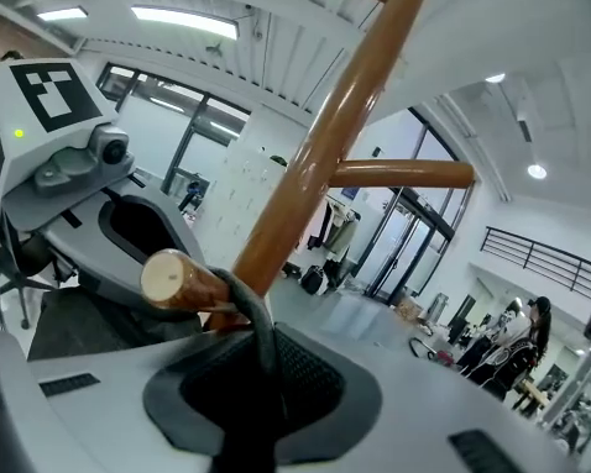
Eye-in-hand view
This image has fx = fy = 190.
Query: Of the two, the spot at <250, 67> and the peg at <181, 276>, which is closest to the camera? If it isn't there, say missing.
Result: the peg at <181, 276>
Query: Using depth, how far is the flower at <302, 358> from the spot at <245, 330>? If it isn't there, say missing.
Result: missing
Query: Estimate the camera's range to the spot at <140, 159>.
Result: about 2.57 m
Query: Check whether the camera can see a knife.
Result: no
